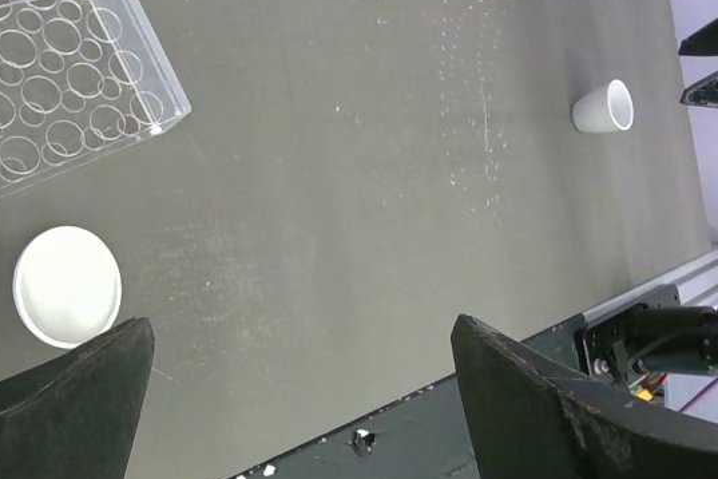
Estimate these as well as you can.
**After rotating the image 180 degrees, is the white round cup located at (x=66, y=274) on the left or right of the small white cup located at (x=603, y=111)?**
right

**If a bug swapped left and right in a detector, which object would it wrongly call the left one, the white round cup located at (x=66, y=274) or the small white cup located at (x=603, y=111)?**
the small white cup

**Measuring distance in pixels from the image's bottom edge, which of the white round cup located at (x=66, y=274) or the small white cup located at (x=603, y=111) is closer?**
the white round cup

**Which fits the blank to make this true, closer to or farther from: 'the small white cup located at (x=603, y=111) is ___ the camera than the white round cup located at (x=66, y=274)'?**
farther from

